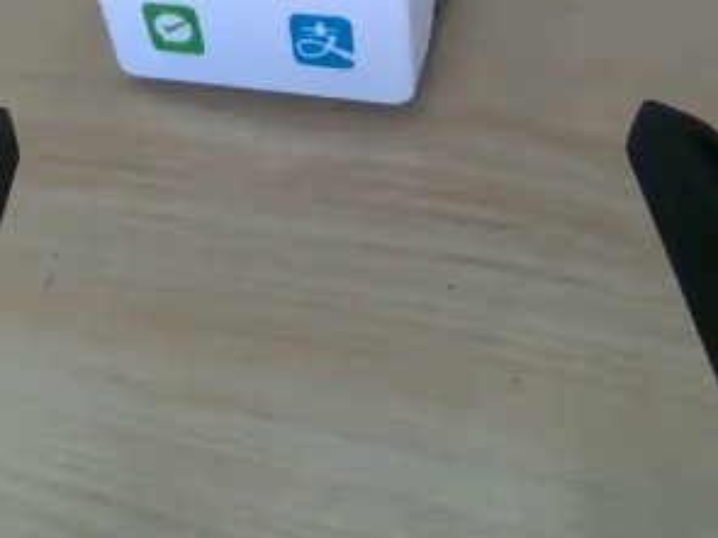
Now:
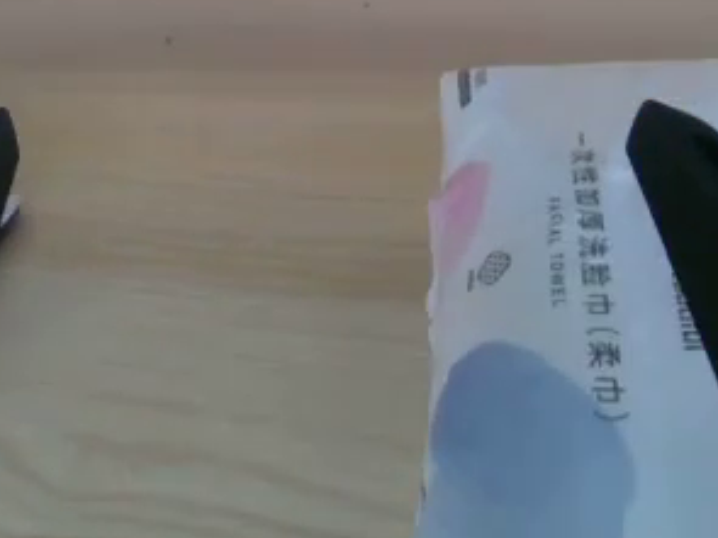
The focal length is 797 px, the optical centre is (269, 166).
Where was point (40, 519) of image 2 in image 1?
hidden
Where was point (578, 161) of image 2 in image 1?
out of view
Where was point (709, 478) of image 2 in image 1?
out of view
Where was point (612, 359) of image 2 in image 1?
out of view
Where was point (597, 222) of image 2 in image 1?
out of view
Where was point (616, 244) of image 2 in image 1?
out of view
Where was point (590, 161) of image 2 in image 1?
out of view
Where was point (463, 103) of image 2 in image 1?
out of view
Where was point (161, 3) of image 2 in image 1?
out of view
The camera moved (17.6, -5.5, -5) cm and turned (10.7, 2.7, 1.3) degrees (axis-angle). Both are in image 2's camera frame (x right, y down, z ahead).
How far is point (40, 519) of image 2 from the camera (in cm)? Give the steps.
Same point in image 1: hidden, so can't triangulate
Depth ≈ 24.4 cm
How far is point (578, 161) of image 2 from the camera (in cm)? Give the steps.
Same point in image 1: out of view, so can't triangulate
Depth ≈ 19.7 cm
